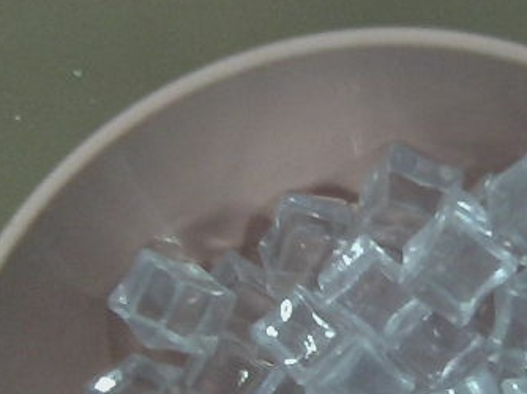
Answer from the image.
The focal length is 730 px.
Q: How wide does the ice seen at column 168, row 300 measure?
A: The ice seen at column 168, row 300: about 2.8 centimeters.
Q: How far from the camera would you say the ice seen at column 168, row 300 is?
A: Close to 19.4 centimeters.
